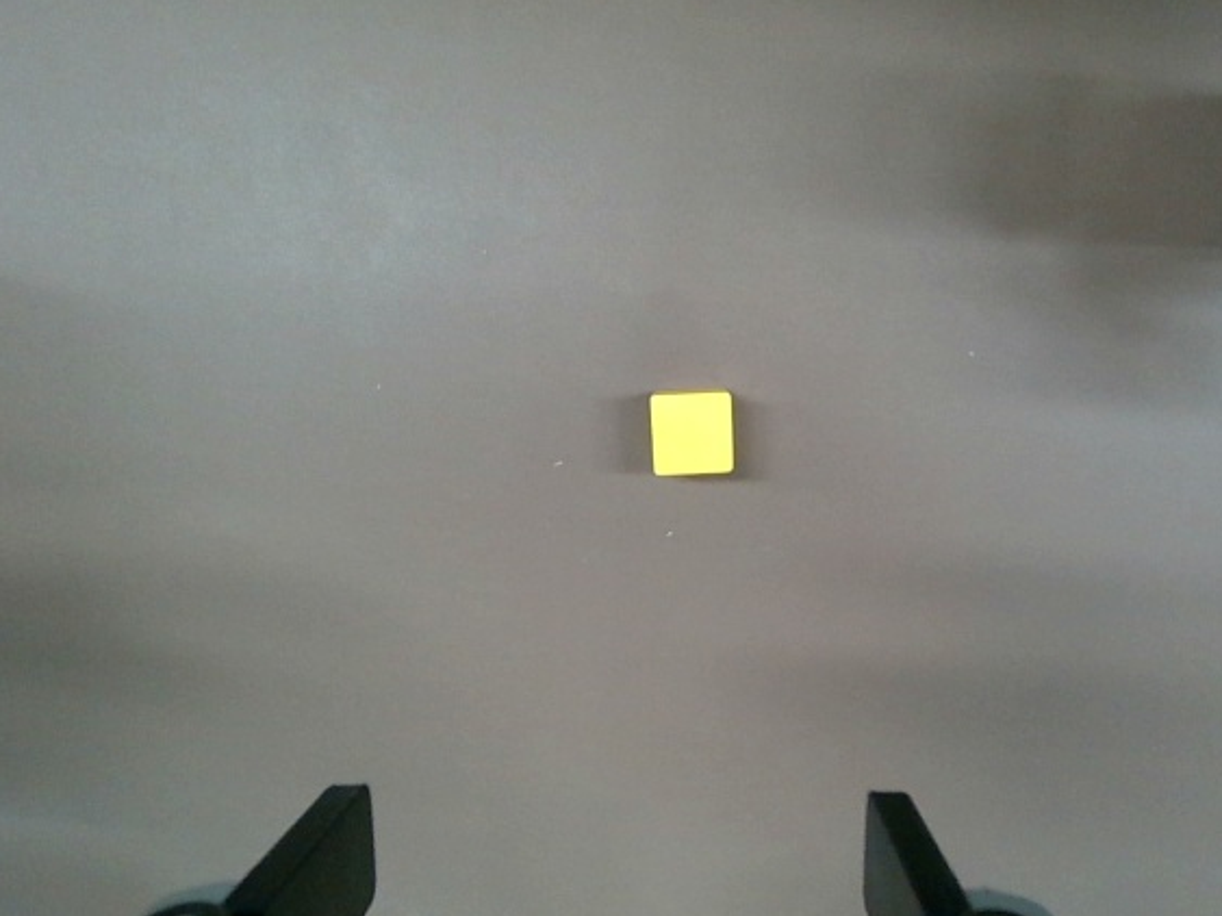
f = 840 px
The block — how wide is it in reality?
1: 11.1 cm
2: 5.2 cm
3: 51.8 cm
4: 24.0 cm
2
